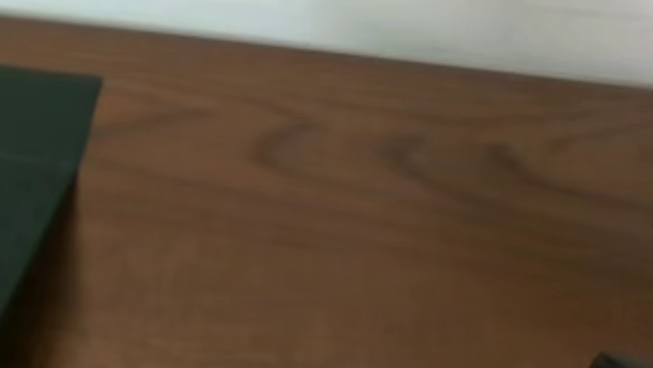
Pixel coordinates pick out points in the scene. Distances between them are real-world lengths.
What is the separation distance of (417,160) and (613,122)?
15.3 cm

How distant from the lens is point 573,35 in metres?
0.533

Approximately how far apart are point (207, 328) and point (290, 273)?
0.211 ft

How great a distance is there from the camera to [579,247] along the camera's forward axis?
48.8 centimetres

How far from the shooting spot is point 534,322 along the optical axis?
46.1cm

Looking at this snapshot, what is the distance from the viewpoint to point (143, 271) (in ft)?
1.447

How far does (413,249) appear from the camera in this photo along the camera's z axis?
472 millimetres

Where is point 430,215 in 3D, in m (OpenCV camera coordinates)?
(0.069, 0.021, 0.485)

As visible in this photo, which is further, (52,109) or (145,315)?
(52,109)

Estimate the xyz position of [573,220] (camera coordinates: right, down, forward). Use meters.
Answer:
(0.166, 0.024, 0.497)

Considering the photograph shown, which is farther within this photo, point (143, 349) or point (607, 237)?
point (607, 237)

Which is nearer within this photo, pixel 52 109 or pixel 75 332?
pixel 75 332

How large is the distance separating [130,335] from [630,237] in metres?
0.339

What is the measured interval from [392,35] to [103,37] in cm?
22.5

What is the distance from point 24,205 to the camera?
1.400 ft

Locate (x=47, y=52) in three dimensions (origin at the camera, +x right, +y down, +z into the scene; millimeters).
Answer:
(-215, -102, 507)

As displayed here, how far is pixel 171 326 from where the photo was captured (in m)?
0.428

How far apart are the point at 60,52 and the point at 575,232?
0.395m

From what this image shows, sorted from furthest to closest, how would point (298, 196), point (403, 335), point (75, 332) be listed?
point (298, 196) → point (403, 335) → point (75, 332)

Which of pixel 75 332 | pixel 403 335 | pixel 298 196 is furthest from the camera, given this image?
pixel 298 196

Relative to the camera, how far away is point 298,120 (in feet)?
1.661

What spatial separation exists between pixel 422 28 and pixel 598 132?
149 mm

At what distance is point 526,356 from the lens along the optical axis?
1.477ft
